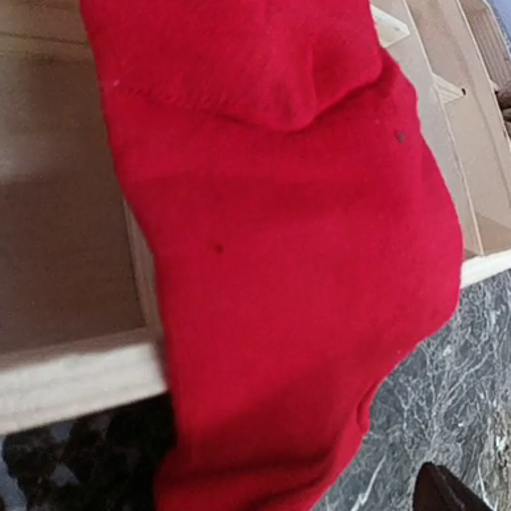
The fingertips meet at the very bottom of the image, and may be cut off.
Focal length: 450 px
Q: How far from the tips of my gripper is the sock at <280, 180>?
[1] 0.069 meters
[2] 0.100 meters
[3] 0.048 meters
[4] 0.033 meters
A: 1
